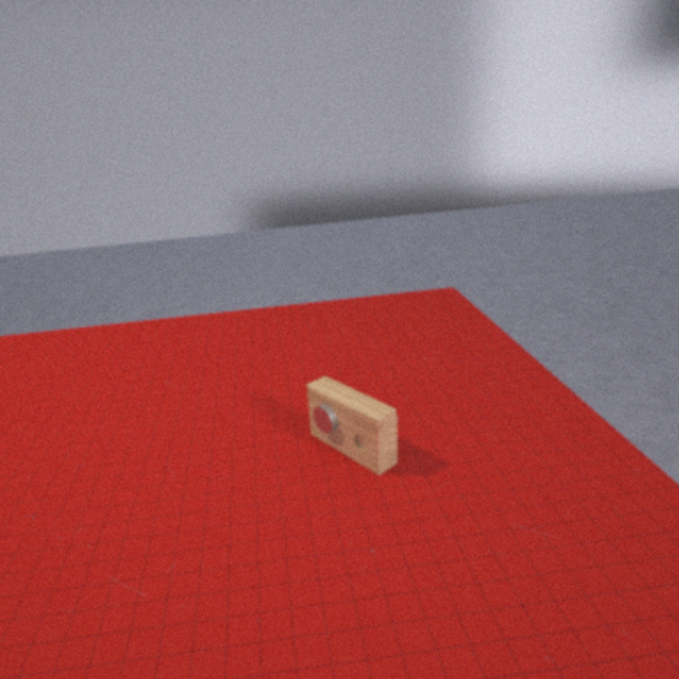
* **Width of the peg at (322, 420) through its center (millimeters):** 23
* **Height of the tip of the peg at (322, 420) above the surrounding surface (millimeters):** 6
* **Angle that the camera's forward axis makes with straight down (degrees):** 66
